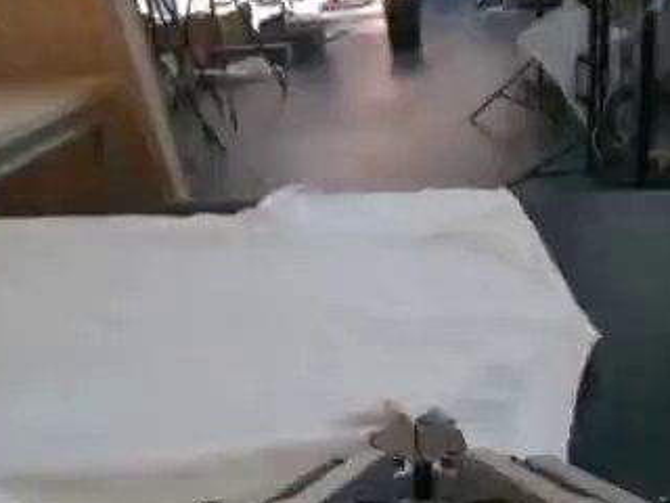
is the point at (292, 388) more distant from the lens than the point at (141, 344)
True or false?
false

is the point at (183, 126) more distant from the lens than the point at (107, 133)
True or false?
true

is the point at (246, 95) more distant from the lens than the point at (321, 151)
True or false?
true

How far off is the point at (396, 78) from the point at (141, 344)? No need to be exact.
approx. 438 centimeters

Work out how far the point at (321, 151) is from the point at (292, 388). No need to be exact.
approx. 315 centimeters

